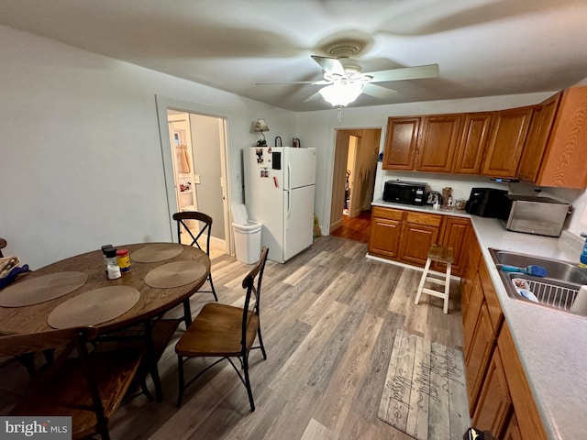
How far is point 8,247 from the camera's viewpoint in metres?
1.69

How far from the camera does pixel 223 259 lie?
3.52 meters

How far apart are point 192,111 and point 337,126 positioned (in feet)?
7.82

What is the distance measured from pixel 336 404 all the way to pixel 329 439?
212mm

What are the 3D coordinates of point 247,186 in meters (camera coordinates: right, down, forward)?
(-0.69, -0.50, 3.49)

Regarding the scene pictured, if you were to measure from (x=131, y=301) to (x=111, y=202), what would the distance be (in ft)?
4.49

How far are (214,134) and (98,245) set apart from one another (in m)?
2.10

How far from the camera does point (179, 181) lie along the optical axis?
4.52 metres

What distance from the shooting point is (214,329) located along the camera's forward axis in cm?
152

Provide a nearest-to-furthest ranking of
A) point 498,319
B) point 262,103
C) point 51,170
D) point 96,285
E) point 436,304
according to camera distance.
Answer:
point 498,319
point 96,285
point 51,170
point 436,304
point 262,103

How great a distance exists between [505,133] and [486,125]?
0.22m

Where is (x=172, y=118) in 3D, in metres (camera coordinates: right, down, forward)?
(-1.97, -1.66, 3.80)

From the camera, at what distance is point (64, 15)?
1.37 meters

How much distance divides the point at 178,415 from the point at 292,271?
1.99m

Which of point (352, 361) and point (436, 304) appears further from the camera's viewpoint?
point (436, 304)

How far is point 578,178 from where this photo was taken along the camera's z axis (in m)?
1.79

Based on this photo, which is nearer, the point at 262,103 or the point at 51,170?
the point at 51,170

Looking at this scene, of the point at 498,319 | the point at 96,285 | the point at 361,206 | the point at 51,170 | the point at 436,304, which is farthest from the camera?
the point at 361,206

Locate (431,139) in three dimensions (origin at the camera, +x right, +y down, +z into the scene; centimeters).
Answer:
(184, -107, 310)

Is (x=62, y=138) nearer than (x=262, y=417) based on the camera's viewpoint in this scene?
No

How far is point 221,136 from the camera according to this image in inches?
126

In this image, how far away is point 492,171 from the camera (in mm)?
2793

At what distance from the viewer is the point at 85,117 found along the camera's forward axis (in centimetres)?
193
